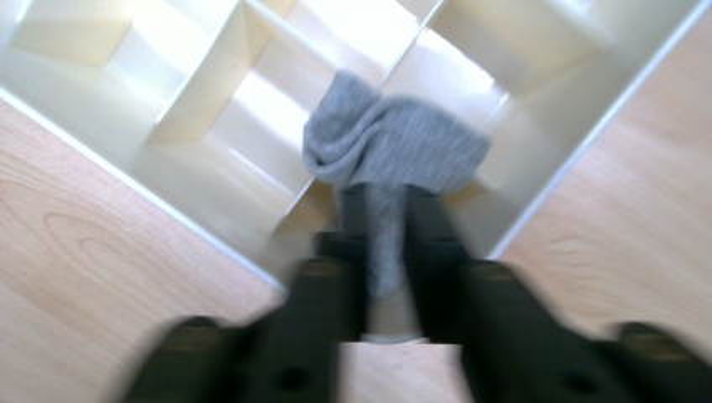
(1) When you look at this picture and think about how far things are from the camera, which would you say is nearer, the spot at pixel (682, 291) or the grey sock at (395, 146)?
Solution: The grey sock at (395, 146).
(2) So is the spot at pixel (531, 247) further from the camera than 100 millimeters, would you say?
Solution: Yes.
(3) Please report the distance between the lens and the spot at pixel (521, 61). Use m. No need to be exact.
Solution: Around 0.17 meters.
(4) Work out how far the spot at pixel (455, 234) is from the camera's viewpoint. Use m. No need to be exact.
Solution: Around 0.08 meters.
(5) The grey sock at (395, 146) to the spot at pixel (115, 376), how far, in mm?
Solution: Around 210 millimeters.
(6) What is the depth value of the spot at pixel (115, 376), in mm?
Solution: Around 201 millimeters.
